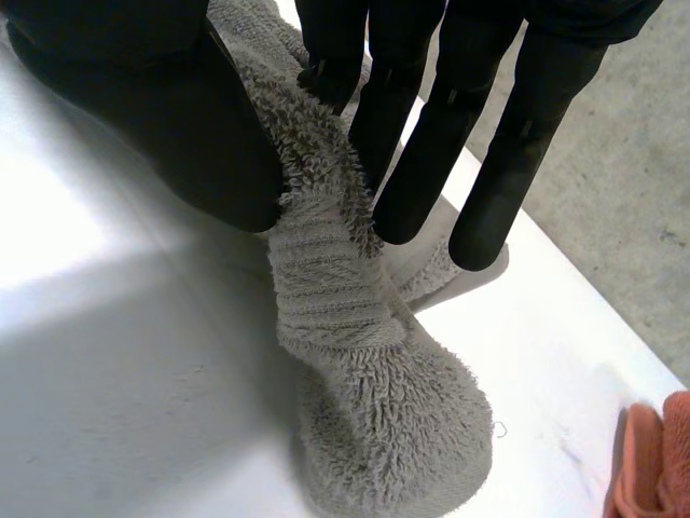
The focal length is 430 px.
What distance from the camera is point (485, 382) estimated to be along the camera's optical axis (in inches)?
9.63

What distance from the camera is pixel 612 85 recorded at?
515 mm

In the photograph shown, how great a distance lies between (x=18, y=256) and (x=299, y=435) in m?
0.105

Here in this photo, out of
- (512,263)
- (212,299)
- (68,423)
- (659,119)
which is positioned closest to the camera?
(68,423)

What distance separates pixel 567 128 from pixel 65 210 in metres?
0.584

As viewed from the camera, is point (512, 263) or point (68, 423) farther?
point (512, 263)

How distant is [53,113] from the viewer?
0.551 ft

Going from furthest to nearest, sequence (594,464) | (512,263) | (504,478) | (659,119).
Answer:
(659,119), (512,263), (594,464), (504,478)

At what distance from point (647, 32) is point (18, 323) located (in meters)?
0.640

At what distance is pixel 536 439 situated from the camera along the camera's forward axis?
9.50 inches

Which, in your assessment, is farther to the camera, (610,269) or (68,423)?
(610,269)

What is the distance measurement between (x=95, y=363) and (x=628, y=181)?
607mm

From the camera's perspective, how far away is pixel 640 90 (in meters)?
0.502

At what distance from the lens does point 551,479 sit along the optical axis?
0.226m

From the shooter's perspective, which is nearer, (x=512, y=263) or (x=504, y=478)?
(x=504, y=478)

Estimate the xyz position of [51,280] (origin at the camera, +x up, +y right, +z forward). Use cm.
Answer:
(-0.7, -8.8, 12.8)

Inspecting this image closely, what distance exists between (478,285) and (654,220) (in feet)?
1.174

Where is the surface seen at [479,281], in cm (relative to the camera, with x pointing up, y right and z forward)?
(-2.0, 10.6, 32.7)

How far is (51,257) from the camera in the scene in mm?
133

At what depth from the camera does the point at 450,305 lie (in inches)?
10.80

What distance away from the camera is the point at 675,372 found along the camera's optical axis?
0.550m

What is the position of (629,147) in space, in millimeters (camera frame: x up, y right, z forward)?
(134, 356, 521)

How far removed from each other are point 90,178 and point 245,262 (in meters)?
0.066
